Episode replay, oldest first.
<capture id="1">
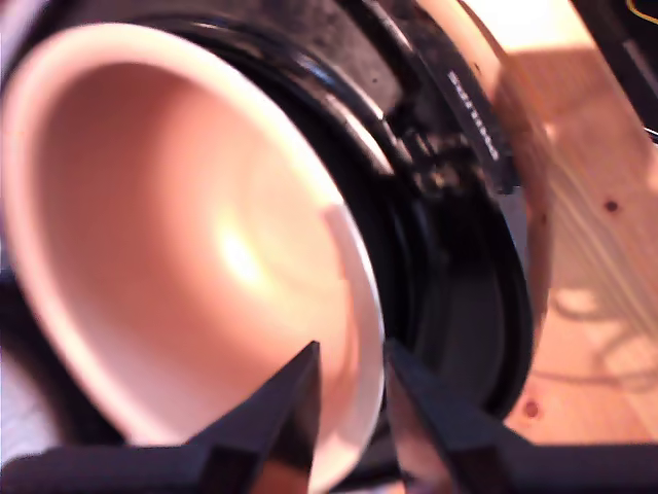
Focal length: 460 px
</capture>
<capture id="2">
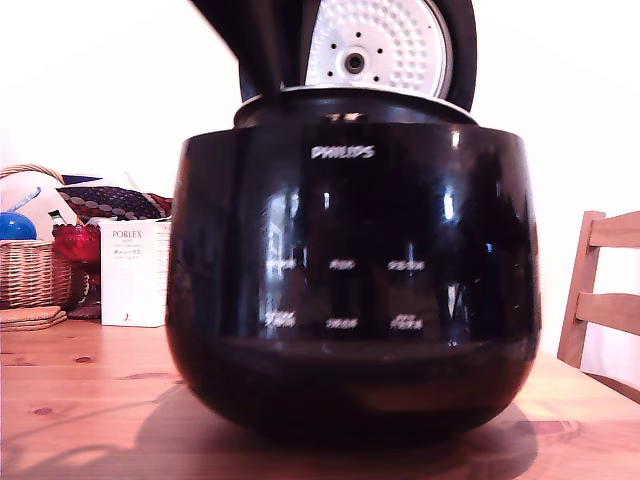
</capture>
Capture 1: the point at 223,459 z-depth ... 63 millimetres
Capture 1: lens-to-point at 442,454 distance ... 77 millimetres
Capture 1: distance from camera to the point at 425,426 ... 86 millimetres
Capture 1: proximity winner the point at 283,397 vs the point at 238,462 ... the point at 238,462
